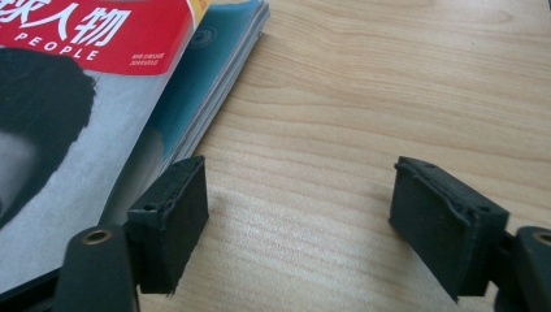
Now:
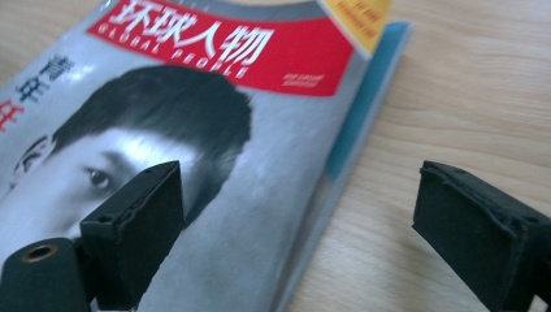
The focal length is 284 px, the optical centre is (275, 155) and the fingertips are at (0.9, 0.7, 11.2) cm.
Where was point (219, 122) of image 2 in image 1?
[58, 108]
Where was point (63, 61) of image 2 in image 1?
out of view
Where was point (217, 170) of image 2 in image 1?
[47, 161]
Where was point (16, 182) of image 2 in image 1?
out of view
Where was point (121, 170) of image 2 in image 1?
out of view
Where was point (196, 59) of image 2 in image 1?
[45, 41]
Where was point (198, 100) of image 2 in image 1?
[38, 86]
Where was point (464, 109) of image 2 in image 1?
[320, 85]
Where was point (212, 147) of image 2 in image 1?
[44, 137]
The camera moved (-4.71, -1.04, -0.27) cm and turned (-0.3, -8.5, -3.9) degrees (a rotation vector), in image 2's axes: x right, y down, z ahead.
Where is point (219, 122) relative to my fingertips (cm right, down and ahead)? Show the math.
In image 1: (58, 108)
Lens distortion: small
Corrected for the turn = (58, 108) rotated by (0.3, 8.5, 3.9) degrees = (121, 99)
Disparity in x = 121 - 219 = -98 px
Pixels from centre = 121 - 275 = -154 px
Depth = (focal length * move right - pixels from centre * move ahead) / disparity = (284 * (-4.71) - (-154) * (-0.27)) / (-98) = (-1337.64 - 41.58) / (-98) = -1379.22 / (-98) = 14.1 cm
Right of the camera = (x - centre x) * depth / focal length = (219 - 275) * 14.1 / 284 = -2.8 cm
Down from the camera = (y - centre y) * depth / focal length = (122 - 155) * 14.1 / 284 = -1.6 cm
Offset = (right, down, depth) - fingertips = (-2.8, -1.6, 14.1) - (0.9, 0.7, 11.2) = (-3.7, -2.3, 2.9) cm
Is that point where the fingertips would close? no
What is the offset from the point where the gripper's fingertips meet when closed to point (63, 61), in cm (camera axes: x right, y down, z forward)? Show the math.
In image 1: out of view, so can't triangulate
Depth by eye ~ 18.4 cm
Right of the camera ~ -13.9 cm
Down from the camera ~ -6.2 cm
Offset = (right, down, depth) - fingertips = (-13.9, -6.2, 18.4) - (0.9, 0.7, 11.2) = (-14.8, -6.9, 7.2) cm
Is that point where the fingertips would close? no
